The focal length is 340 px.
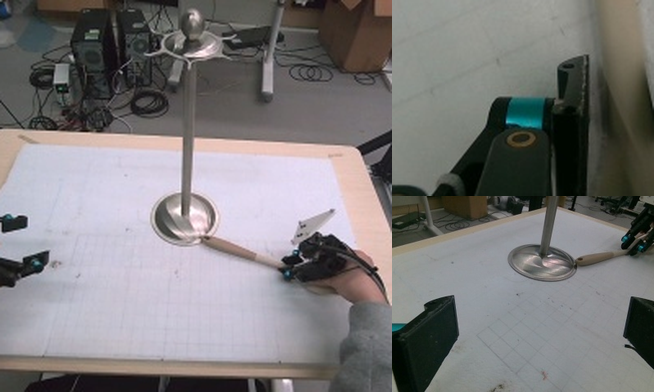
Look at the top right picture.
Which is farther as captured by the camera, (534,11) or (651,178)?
(534,11)

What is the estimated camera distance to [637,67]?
92mm

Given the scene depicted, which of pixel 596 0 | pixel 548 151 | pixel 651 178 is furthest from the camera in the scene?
pixel 596 0

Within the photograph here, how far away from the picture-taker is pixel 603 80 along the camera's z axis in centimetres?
9.7

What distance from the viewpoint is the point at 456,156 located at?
0.373 feet

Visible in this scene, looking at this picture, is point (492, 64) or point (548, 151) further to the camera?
point (492, 64)

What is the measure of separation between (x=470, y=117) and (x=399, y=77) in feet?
0.093

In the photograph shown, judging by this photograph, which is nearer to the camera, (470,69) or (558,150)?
(558,150)

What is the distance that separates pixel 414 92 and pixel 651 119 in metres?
0.077

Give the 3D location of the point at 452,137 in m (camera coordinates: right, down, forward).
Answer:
(-0.022, 0.012, 0.115)

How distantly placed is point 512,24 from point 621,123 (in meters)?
0.051

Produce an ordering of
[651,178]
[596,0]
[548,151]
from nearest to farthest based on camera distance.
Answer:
1. [548,151]
2. [651,178]
3. [596,0]

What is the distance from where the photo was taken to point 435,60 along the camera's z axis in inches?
4.72

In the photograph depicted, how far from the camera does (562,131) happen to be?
0.070 meters

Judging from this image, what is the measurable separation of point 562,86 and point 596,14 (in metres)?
0.035

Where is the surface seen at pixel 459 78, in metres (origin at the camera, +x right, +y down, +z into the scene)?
(-0.020, -0.007, 0.117)

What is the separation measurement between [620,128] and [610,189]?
0.054 feet

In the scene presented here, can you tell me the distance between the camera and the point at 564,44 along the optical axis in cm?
11.2

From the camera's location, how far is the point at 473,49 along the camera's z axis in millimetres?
118

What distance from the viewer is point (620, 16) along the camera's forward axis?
101mm

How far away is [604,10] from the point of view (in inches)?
4.19

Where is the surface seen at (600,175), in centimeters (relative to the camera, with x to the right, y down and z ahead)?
(2.1, 2.1, 9.3)
